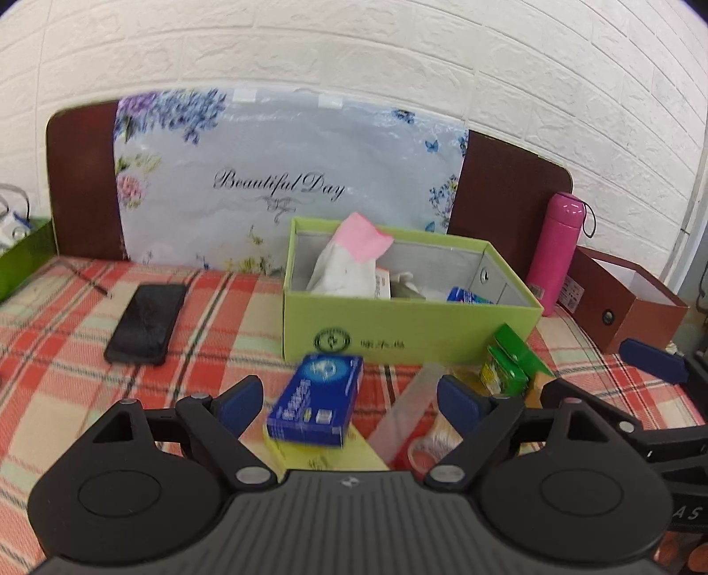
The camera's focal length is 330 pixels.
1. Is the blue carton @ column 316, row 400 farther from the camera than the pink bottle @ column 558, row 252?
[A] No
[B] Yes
[A] No
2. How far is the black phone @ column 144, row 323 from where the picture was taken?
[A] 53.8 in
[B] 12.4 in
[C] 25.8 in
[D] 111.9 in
[B] 12.4 in
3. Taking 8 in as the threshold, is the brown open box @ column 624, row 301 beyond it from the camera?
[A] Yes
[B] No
[A] Yes
